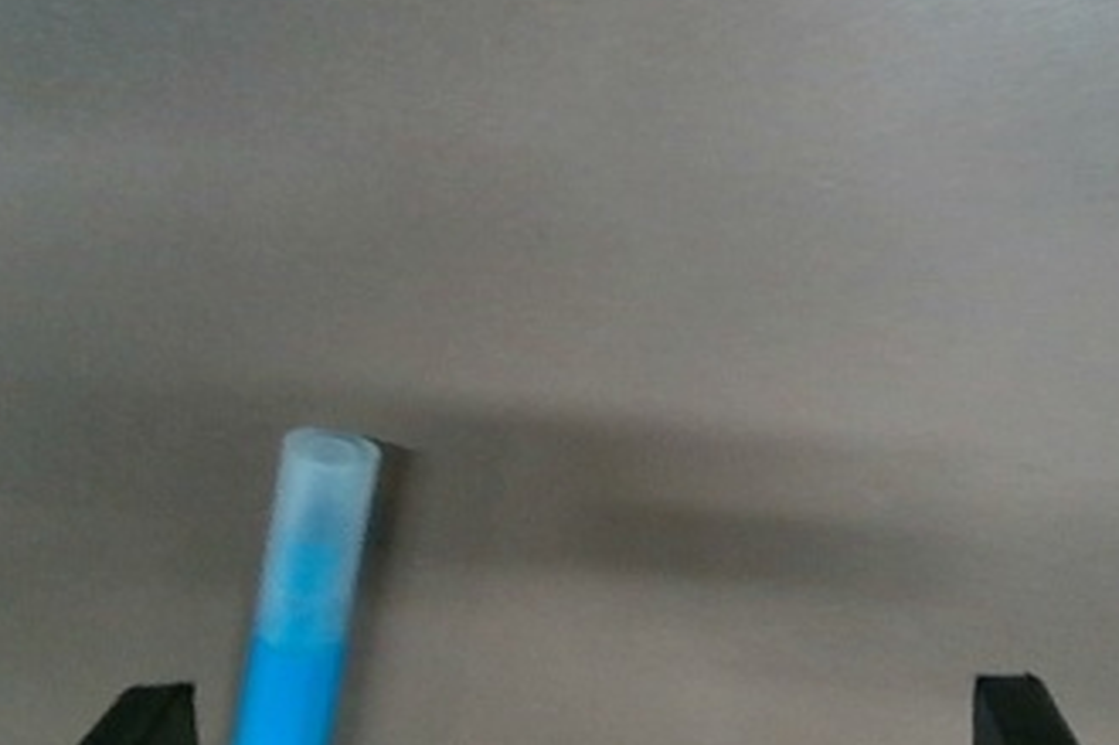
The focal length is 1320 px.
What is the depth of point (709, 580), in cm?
22.4
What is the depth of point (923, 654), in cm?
22.5
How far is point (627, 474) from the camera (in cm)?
21.9
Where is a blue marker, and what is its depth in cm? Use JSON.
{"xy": [321, 498], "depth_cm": 21.4}
